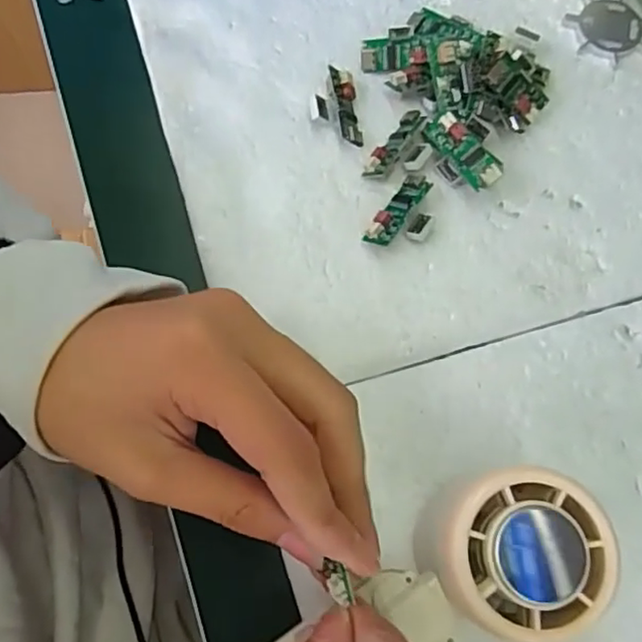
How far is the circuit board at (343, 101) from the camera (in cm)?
28.8
